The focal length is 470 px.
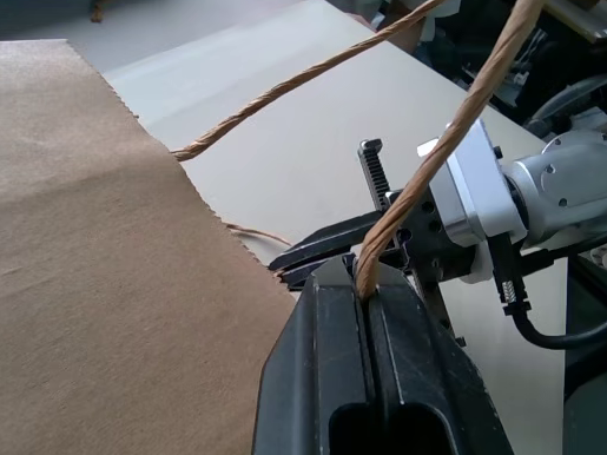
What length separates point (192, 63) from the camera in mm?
384

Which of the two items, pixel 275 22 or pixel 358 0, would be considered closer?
pixel 275 22

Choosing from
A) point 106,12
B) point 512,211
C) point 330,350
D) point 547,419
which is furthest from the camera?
point 106,12

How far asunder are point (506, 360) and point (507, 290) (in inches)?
4.71

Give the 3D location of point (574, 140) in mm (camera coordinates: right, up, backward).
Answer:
(145, 47, -246)

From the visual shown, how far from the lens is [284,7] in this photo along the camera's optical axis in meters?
0.535

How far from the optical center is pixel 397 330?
68 mm

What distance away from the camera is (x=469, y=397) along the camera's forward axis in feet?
0.199

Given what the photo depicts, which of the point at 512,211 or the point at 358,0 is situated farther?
the point at 358,0

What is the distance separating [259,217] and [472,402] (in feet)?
0.795

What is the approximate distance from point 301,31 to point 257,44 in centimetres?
8.0

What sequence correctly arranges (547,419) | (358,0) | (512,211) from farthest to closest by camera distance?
(358,0), (547,419), (512,211)

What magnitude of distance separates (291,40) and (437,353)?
46.8cm

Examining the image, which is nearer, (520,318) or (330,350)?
(330,350)

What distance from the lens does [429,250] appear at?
0.217 metres

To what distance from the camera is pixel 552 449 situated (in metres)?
0.261

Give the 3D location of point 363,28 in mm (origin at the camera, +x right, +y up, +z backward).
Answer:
(78, 257, -609)

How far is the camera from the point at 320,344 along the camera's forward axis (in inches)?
2.56

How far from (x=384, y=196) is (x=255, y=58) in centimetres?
24.2

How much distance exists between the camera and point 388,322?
6.9 centimetres

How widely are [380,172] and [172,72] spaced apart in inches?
7.86

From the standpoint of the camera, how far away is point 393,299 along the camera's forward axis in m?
0.073

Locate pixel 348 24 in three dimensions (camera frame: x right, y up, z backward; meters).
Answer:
(0.056, 0.256, -0.594)
